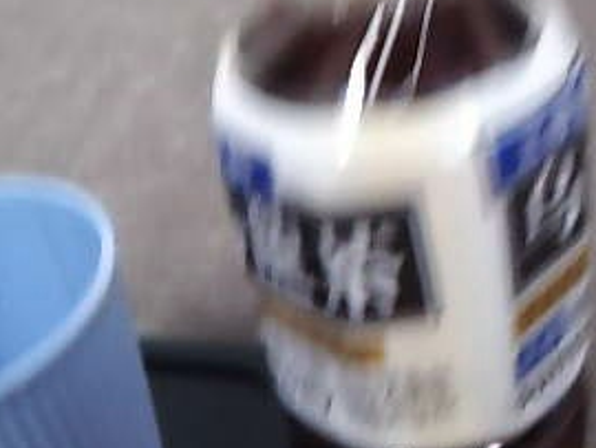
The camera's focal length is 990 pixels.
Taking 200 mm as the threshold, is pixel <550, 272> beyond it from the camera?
no
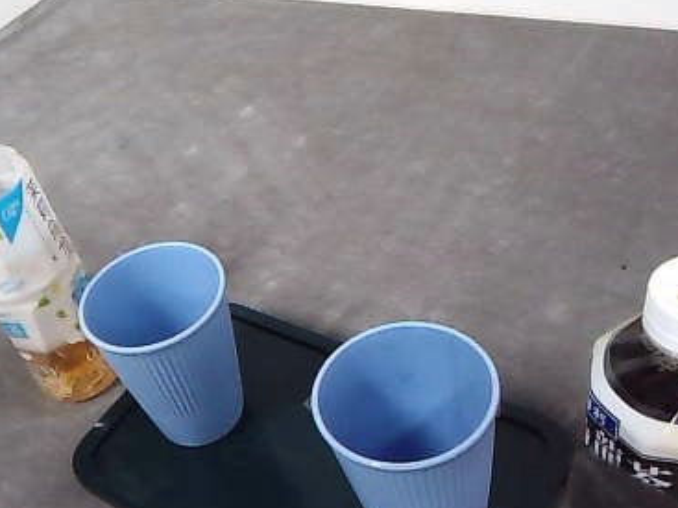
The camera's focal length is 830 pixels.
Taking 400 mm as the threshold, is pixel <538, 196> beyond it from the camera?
yes
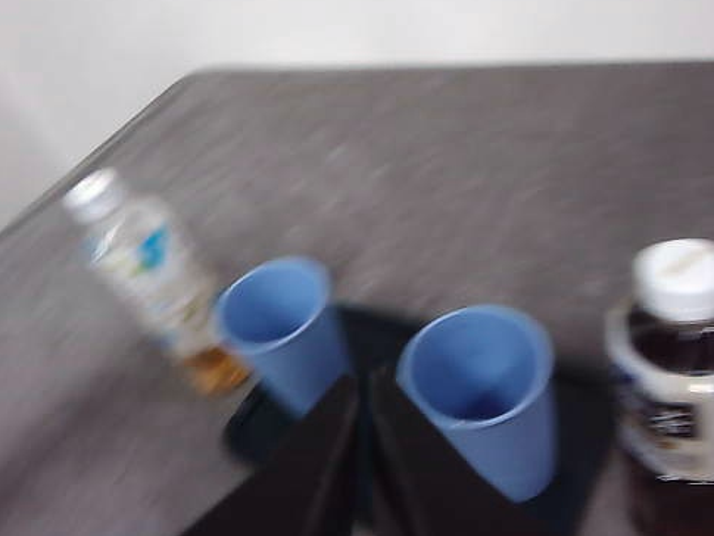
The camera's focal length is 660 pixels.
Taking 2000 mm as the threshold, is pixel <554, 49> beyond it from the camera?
no
